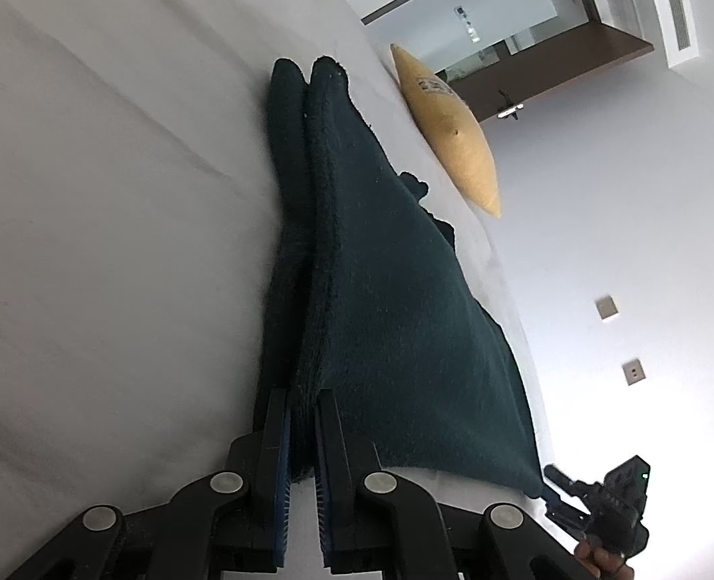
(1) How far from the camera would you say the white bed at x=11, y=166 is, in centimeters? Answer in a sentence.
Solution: The z-distance from the camera to the white bed at x=11, y=166 is 7.4 centimeters.
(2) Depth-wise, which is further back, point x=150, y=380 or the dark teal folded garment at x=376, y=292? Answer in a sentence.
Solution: Looking at point x=150, y=380 and the dark teal folded garment at x=376, y=292, the one further back is the dark teal folded garment at x=376, y=292.
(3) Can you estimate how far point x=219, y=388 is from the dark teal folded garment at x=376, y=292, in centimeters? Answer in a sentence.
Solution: The estimated distance from point x=219, y=388 to the dark teal folded garment at x=376, y=292 is 8.5 centimeters.
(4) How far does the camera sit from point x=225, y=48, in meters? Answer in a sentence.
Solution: In this image, the depth of point x=225, y=48 is roughly 0.207 meters.
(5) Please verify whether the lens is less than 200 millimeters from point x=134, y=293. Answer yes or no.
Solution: yes
